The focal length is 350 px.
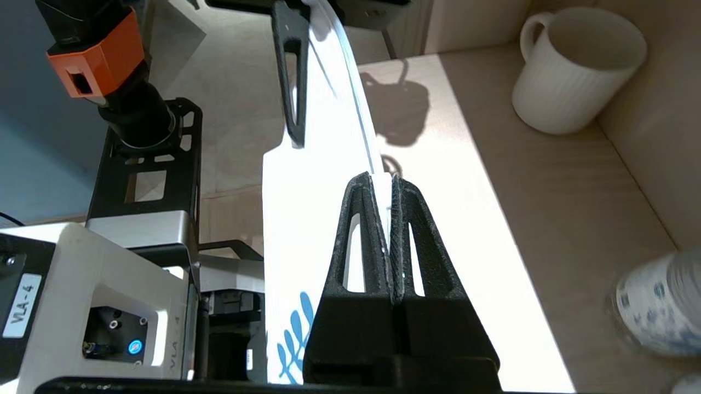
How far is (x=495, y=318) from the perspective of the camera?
12.27 inches

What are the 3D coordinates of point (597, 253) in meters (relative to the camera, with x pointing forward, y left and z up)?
(0.334, -0.236, -0.055)

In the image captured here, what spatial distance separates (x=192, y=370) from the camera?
0.47 m

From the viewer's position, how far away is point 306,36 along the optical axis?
201 mm

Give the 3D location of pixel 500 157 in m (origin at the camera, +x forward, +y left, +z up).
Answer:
(0.392, -0.166, 0.044)

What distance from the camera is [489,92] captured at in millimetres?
439

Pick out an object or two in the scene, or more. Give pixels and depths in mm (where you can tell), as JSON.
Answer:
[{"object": "white mug", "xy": [575, 71], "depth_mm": 330}, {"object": "bag", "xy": [306, 219]}]

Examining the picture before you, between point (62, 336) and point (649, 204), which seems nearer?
point (62, 336)

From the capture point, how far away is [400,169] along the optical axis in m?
0.39

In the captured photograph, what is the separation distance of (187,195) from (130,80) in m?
0.18

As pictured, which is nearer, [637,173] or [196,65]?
[637,173]

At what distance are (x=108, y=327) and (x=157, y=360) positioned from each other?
129 millimetres

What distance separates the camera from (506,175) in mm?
382

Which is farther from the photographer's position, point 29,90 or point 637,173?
point 29,90

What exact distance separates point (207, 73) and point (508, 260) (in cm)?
189.1

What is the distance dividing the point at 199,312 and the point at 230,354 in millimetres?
358

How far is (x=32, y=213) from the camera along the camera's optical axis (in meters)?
1.27

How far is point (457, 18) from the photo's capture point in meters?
0.44
